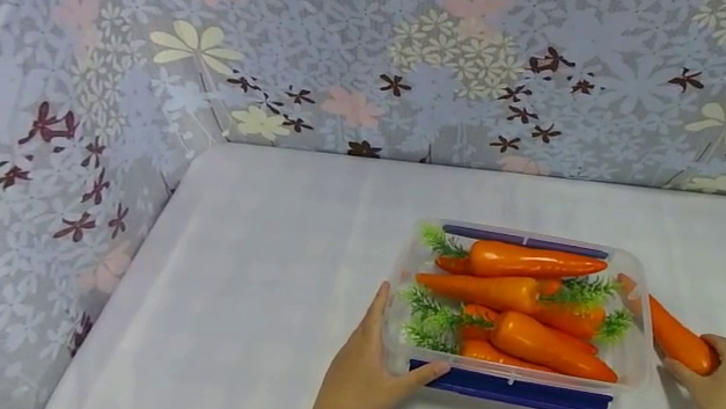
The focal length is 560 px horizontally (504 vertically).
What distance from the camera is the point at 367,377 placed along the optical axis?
522 millimetres

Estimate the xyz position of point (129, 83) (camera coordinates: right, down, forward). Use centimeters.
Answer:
(-24.3, -14.4, 62.4)

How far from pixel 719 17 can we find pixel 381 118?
407mm

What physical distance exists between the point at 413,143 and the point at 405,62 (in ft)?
0.587

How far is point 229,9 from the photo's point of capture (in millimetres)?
606

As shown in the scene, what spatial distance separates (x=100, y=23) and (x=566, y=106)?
0.495 metres

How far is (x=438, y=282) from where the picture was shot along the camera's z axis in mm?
634

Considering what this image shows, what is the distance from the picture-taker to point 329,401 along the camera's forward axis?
523mm

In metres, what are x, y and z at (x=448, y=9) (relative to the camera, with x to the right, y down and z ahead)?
(0.084, -0.215, 0.535)

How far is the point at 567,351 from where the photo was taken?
0.554 metres

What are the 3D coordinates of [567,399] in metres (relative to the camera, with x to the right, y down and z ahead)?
(0.189, 0.199, 0.514)

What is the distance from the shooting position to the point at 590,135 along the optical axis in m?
0.673

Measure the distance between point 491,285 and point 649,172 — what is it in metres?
0.322

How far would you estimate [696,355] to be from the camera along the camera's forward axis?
1.840 feet

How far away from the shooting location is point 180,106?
75.2 centimetres

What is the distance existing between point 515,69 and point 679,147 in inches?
9.74

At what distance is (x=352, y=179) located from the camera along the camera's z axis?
2.590 ft

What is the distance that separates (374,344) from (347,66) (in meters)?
0.338
